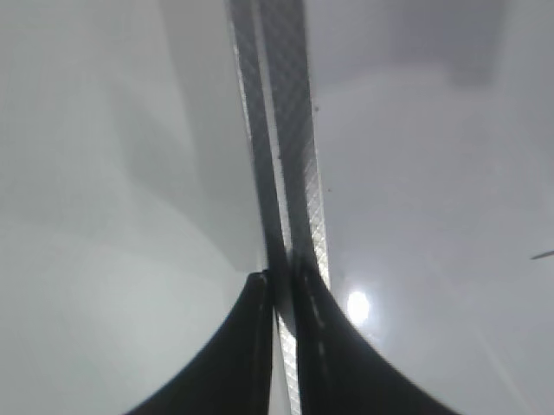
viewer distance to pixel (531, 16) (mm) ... 97
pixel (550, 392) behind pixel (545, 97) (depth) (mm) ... 44
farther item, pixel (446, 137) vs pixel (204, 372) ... pixel (446, 137)
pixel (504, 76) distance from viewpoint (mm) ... 102
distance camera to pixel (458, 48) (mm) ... 99
